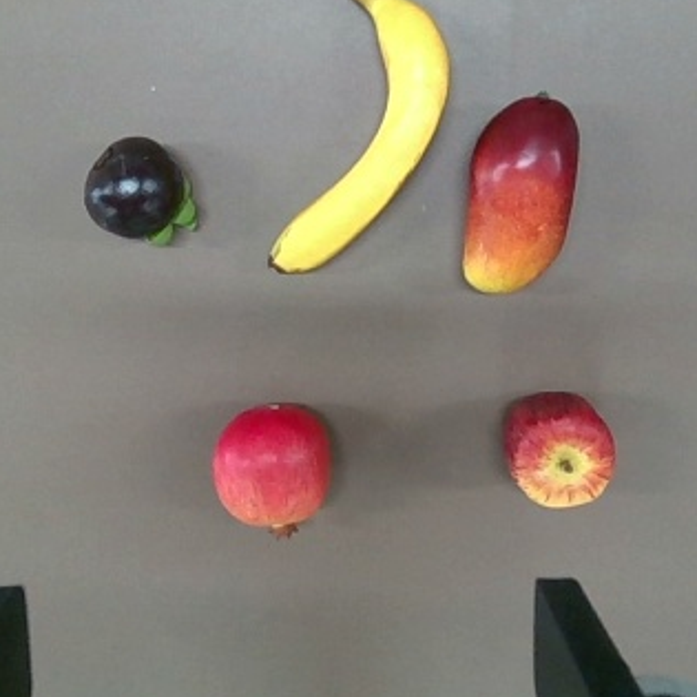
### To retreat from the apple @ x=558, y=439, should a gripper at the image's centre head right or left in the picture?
left

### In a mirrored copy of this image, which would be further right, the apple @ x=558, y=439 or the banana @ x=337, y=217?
the banana

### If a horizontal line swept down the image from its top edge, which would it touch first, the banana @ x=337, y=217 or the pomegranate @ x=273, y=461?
the banana

